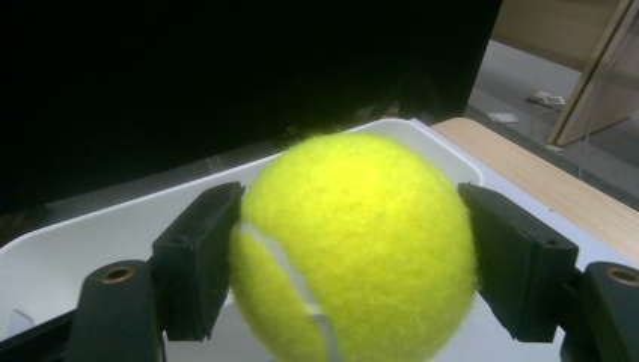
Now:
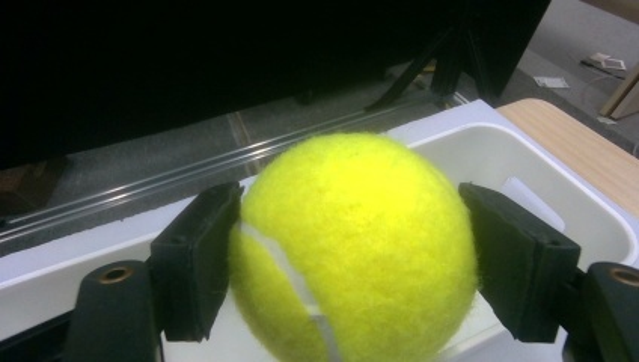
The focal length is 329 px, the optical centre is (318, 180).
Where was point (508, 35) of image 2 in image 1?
[456, 77]
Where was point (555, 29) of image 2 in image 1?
[500, 73]
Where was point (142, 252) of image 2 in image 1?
[143, 208]
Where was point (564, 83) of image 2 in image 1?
[514, 118]
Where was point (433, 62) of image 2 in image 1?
[395, 104]
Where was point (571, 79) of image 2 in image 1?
[520, 114]
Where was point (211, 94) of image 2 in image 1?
[192, 139]
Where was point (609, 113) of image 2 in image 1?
[555, 141]
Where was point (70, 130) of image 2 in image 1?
[53, 177]
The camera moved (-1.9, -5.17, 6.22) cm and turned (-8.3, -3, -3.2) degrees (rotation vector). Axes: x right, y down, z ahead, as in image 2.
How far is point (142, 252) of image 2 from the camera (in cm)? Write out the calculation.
Same point in image 1: (143, 208)
Lens distortion: small
Corrected for the turn = (143, 208) rotated by (8.3, 3, 3.2) degrees = (165, 151)
Disparity in y = 151 − 252 = -101 px
Pixels from centre = 151 − 180 = -29 px
Depth = (focal length × move down − pixels from centre × move ahead) / disparity = (329 × (-5.17) − (-29) × 6.22) / (-101) = (-1700.93 − (-180.38)) / (-101) = -1520.55 / (-101) = 15.1 cm
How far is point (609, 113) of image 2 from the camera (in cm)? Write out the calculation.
Same point in image 1: (555, 141)
Lens distortion: small
Corrected for the turn = (555, 141) rotated by (8.3, 3, 3.2) degrees = (592, 104)
Disparity in x = 592 − 609 = -17 px
Pixels from centre = 592 − 318 = 274 px
Depth = (focal length × move right − pixels from centre × move ahead) / disparity = (329 × (-1.9) − 274 × 6.22) / (-17) = (-625.1 − 1704.28) / (-17) = -2329.38 / (-17) = 137.0 cm
